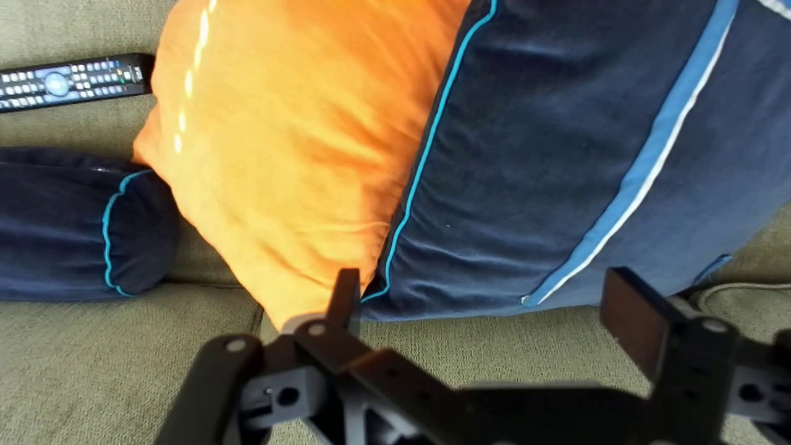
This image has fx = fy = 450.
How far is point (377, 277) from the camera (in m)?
0.405
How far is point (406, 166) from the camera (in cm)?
36.7
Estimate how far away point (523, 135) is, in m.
0.271
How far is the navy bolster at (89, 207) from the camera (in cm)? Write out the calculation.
Physical size ~ 17.4 cm
Edges: (89, 154), (89, 301)
Size in the image = 301 - 154 = 147 px
Depth = focal length * physical size / size in the image = 450 * 17.4 / 147 = 53.3 cm
